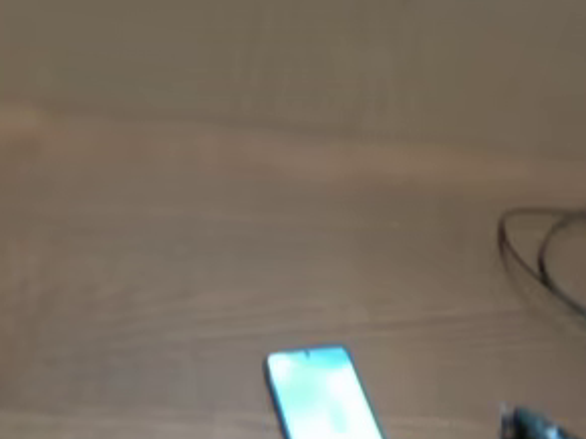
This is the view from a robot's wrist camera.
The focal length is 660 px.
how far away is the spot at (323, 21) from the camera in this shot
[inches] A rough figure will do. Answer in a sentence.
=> The depth at the spot at (323, 21) is 28 in.
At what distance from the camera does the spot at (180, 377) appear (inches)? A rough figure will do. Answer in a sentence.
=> The z-distance from the camera to the spot at (180, 377) is 20 in.
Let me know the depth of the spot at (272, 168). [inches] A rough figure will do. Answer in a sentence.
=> The spot at (272, 168) appears at a camera distance of 29 in.
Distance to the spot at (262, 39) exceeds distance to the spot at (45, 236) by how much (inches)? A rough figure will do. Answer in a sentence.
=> The distance from the camera to the spot at (262, 39) exceeds that to the spot at (45, 236) by 5 in.
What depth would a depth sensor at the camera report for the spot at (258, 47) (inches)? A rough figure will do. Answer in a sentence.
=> The z-distance from the camera to the spot at (258, 47) is 28 in.
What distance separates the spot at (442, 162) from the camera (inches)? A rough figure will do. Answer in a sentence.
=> The z-distance from the camera to the spot at (442, 162) is 33 in.
